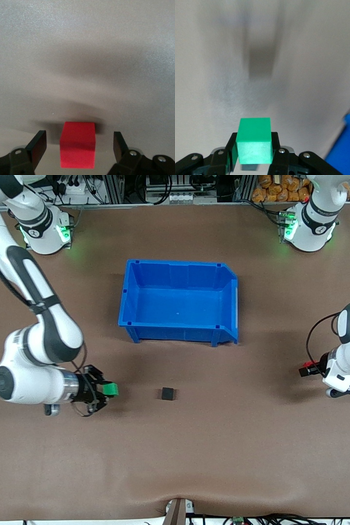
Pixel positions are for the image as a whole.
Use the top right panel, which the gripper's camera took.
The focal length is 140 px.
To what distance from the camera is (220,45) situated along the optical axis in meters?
0.192

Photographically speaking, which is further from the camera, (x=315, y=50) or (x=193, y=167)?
(x=315, y=50)

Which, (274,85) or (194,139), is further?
(194,139)

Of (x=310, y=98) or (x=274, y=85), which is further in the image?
(x=310, y=98)

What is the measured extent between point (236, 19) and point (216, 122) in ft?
0.598

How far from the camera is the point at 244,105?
0.250 meters

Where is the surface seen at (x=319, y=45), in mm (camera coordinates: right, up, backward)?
(83, 62, -204)

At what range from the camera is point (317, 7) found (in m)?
0.178

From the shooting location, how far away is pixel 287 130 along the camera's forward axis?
11.58 inches

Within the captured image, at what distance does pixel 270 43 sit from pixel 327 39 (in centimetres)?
8.3

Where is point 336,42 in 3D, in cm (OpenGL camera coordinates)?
(10.9, 6.6, -20.4)

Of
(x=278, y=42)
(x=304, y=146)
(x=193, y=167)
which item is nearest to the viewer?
(x=193, y=167)

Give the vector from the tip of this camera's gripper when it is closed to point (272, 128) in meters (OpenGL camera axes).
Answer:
(0.030, -0.023, -0.123)

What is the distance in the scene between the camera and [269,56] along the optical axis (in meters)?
0.207

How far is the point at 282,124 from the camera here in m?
0.284

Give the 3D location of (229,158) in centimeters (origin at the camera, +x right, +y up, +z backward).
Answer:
(-2.8, -6.1, -12.1)

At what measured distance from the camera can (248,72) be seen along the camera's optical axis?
8.55 inches

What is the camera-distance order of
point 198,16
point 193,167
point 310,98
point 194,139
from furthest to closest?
point 194,139 > point 310,98 > point 198,16 > point 193,167

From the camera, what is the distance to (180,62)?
20.0 cm

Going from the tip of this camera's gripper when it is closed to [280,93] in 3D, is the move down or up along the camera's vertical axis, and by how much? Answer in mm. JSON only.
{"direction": "up", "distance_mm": 51}

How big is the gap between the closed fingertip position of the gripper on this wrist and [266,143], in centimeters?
3.3

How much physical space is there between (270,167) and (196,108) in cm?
19.6

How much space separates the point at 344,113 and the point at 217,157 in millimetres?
268

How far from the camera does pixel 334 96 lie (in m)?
0.257

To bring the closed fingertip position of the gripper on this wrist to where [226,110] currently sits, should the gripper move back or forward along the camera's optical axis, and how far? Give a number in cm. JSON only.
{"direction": "forward", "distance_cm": 8.9}

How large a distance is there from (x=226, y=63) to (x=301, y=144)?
0.815 ft

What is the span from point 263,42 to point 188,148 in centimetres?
26.7
